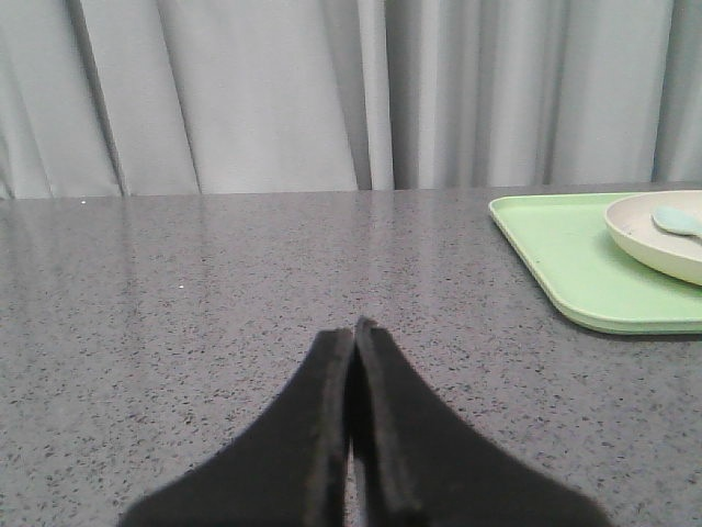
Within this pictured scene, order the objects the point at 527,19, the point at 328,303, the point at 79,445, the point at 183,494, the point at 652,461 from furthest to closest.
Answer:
the point at 527,19 → the point at 328,303 → the point at 79,445 → the point at 652,461 → the point at 183,494

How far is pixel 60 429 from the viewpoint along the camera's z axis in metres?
0.257

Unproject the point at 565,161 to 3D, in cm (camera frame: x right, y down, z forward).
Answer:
(26.7, -9.6, 67.5)

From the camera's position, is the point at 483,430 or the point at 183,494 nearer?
the point at 183,494

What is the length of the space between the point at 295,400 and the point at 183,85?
23.99 inches

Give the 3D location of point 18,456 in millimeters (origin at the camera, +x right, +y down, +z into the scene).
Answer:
(-148, 96, 241)

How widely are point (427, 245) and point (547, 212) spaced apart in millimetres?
151

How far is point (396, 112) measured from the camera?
2.142 ft

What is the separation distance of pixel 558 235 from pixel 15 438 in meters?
0.416

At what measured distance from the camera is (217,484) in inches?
2.50

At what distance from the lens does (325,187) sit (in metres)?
0.667

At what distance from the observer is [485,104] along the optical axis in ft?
2.145

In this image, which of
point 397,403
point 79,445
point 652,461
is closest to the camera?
point 397,403

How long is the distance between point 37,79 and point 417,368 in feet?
1.853

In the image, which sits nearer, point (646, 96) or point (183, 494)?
point (183, 494)

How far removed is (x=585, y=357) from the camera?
11.62 inches

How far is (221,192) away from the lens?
67.3 cm

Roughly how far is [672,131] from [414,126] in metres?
0.305

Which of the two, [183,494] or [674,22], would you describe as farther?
[674,22]

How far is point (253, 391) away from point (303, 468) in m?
0.222

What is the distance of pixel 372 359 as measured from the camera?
0.102 m

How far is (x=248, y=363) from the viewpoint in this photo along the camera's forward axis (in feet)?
0.992

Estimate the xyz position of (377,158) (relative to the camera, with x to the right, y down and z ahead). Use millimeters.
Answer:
(32, -98, 654)
